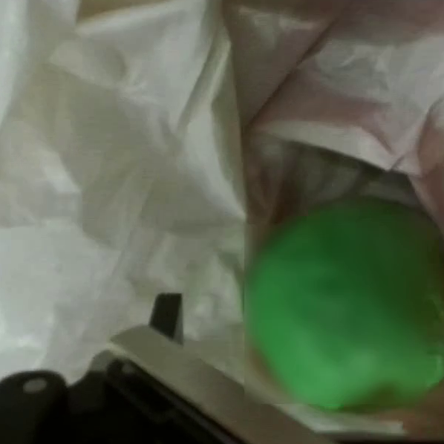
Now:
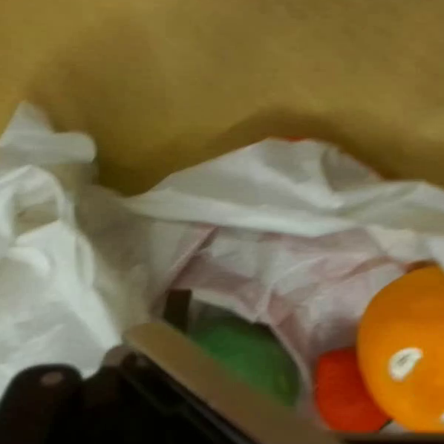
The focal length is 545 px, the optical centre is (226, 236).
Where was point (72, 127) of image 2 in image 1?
out of view
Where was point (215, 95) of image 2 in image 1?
out of view
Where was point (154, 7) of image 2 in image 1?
out of view
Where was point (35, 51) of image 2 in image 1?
out of view
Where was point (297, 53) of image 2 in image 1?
out of view
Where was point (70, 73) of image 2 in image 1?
out of view
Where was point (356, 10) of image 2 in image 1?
out of view
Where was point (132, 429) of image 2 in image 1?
on the gripper
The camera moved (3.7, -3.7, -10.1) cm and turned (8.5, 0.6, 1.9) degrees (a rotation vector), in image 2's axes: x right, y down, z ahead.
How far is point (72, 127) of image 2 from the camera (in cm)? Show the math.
Same point in image 1: out of view, so can't triangulate
Depth ≈ 31.4 cm
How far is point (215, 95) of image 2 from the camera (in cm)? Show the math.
Same point in image 1: out of view, so can't triangulate
Depth ≈ 27.2 cm
